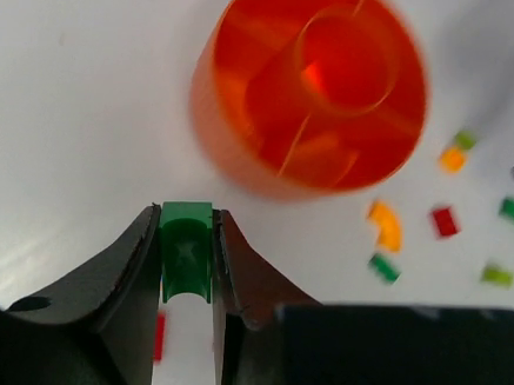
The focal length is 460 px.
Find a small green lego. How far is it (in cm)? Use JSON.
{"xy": [186, 251], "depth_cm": 10.4}
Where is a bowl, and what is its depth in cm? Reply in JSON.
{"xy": [228, 141], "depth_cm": 27.6}
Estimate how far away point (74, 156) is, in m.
0.33
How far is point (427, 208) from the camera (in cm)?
39.5
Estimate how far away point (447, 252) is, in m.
0.39
